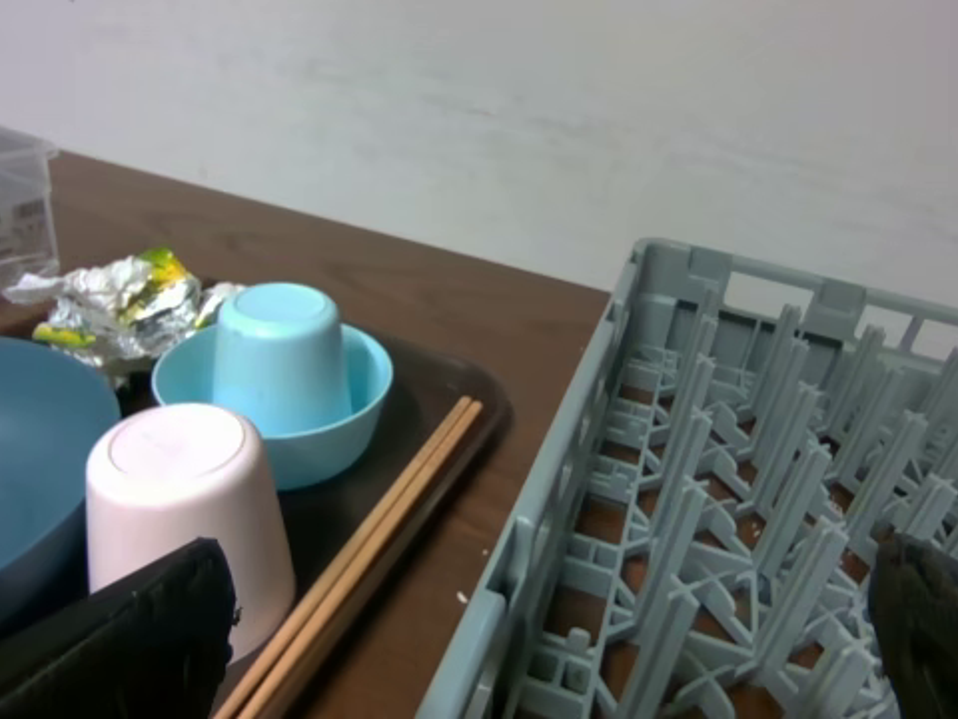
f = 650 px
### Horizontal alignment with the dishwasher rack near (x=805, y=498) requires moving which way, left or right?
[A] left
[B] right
[B] right

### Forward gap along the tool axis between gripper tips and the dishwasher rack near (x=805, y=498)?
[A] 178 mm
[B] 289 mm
[A] 178 mm

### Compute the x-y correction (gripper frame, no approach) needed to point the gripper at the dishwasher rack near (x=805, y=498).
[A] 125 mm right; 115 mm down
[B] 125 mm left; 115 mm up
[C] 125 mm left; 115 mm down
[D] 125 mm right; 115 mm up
[A] 125 mm right; 115 mm down

